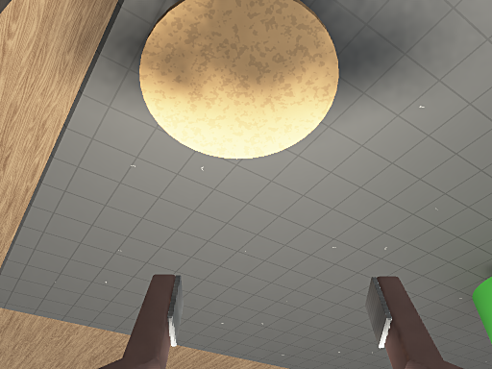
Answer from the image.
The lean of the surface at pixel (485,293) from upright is 0°.
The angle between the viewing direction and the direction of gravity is 48°.
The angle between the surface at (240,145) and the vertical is 90°.
